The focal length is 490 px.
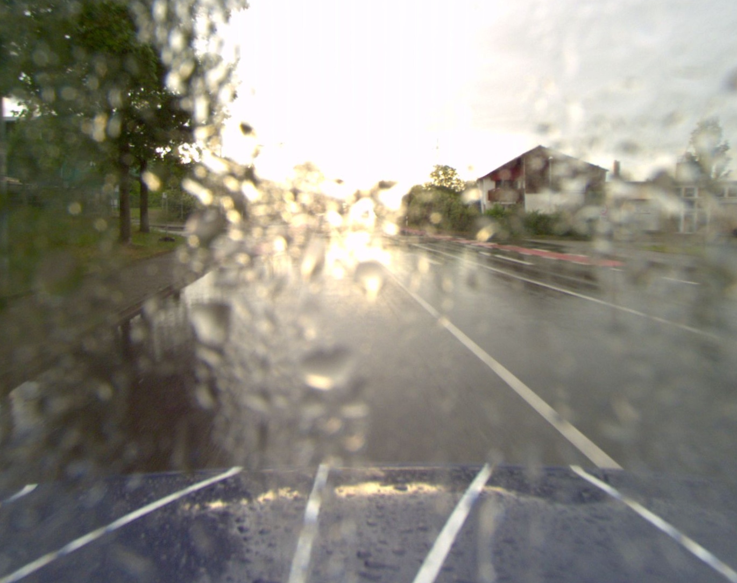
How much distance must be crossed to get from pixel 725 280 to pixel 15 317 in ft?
46.9

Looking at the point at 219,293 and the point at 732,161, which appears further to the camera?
the point at 732,161

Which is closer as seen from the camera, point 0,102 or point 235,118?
point 0,102

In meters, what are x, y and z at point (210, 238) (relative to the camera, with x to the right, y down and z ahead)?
(-7.73, -2.57, 22.91)

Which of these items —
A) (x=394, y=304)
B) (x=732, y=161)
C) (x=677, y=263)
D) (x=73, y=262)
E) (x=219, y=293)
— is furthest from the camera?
(x=732, y=161)

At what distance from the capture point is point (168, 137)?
13.4m

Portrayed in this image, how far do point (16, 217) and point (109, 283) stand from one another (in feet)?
27.4

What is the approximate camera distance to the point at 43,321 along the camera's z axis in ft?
22.5

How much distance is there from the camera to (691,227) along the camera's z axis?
48769mm

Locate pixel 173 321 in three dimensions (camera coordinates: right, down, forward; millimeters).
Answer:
(-3045, 438, 7462)

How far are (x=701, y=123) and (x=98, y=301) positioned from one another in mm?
26459

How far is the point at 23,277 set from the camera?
9630 millimetres

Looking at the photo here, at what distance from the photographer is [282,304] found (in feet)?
28.9

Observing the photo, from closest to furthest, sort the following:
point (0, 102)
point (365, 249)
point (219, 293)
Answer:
point (0, 102) → point (219, 293) → point (365, 249)

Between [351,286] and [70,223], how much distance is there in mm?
12254

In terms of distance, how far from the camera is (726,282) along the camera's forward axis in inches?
470

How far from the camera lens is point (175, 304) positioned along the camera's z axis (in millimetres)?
8767

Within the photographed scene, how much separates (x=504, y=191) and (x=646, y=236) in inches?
544

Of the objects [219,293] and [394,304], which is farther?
[219,293]

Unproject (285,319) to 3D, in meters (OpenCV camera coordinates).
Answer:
(-1.34, 0.40, 7.70)

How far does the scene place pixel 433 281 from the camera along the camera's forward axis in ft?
36.9

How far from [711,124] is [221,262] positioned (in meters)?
23.1

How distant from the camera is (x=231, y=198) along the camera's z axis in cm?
4727
